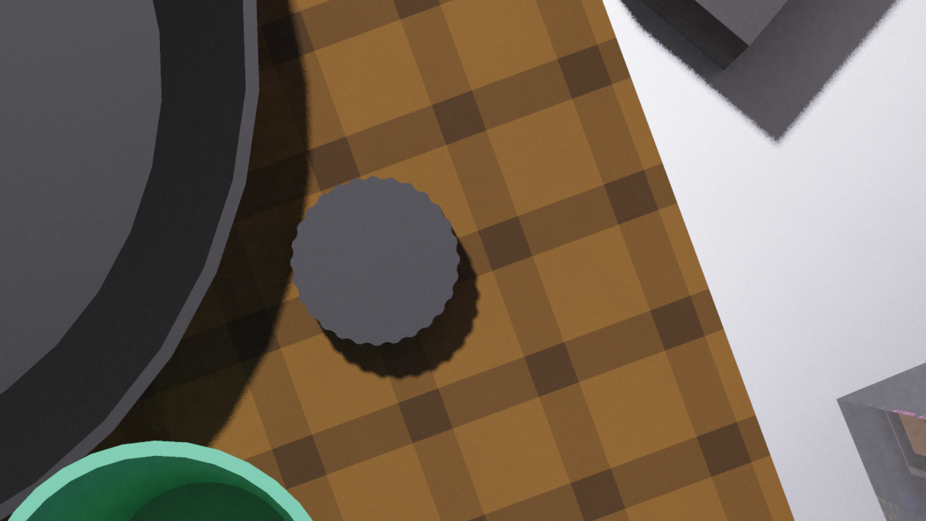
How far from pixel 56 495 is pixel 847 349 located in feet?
0.65

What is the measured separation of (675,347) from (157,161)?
13.2 centimetres

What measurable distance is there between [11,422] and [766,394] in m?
0.18

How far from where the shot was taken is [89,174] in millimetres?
580

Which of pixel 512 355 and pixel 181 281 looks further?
pixel 512 355

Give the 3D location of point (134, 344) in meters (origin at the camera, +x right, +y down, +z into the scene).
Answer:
(-0.074, 0.019, 0.549)

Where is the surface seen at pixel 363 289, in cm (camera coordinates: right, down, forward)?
(-2.3, 0.7, 56.1)

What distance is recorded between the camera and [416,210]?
1.841 ft

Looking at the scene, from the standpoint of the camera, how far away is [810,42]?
1.920 ft

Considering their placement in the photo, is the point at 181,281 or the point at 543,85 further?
the point at 543,85

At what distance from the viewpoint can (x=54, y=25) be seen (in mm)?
581

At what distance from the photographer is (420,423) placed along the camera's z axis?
0.58 m

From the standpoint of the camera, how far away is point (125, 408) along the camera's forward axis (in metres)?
0.54

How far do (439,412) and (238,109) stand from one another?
0.09 metres

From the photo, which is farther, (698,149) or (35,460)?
(698,149)

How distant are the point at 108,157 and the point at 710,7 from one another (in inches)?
5.92

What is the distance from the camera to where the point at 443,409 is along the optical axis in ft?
1.91

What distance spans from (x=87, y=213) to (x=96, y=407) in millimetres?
57

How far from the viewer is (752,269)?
1.916 ft

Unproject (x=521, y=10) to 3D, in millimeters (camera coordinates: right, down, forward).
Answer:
(14, -60, 585)

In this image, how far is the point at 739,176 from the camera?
0.58 m
